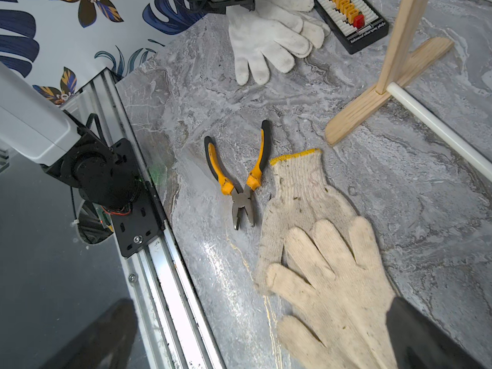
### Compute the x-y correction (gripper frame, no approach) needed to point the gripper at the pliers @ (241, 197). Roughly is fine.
Left by 1 in / down by 5 in.

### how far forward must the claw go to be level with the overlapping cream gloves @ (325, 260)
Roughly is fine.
7 in.

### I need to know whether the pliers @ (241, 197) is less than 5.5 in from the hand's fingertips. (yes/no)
No.

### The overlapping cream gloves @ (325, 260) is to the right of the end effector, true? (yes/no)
Yes.

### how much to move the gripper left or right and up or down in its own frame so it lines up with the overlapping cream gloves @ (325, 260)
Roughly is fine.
Right by 3 in / down by 6 in.

